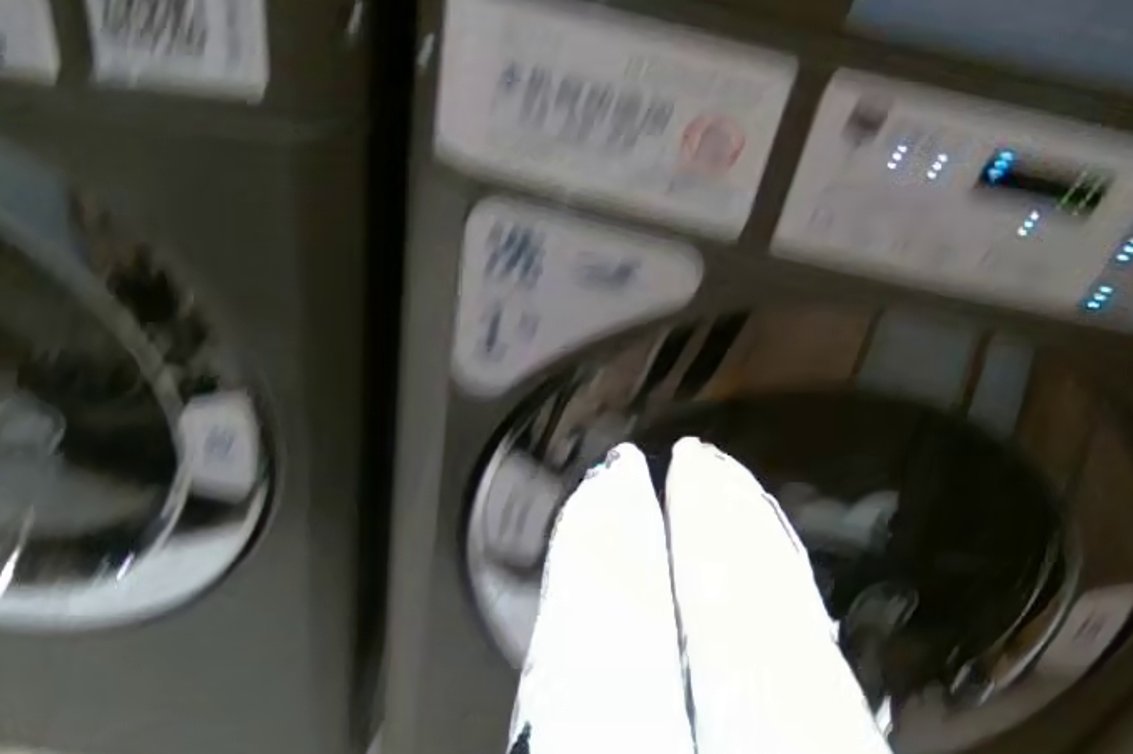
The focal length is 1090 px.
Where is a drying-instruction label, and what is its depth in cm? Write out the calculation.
Pixel: (601, 107)
Endpoints: (441, 62), (770, 151)
Span in pixels = sqrt((770 - 441)^2 + (151 - 62)^2) = 341 px
Physical span: about 19.0 cm
Distance = focal length * physical span / span in pixels = 1090 * 19.0 / 341 = 60.7 cm
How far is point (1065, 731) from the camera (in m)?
1.00
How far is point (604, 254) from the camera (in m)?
0.67
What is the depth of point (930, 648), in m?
0.93
